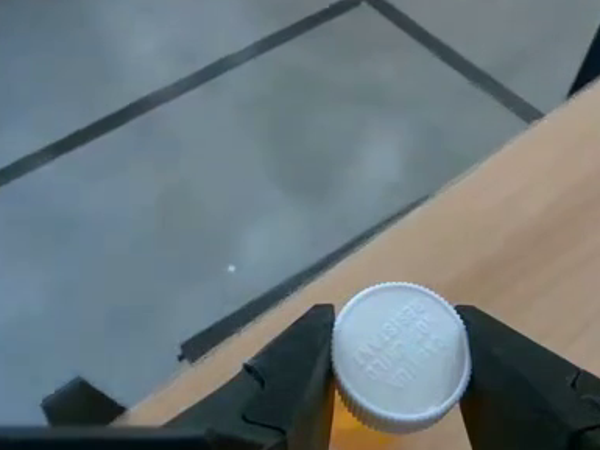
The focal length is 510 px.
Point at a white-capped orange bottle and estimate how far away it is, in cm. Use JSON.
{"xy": [399, 358], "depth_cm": 9.1}
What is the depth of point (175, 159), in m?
1.495
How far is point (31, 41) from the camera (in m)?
1.828
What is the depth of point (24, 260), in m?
1.332
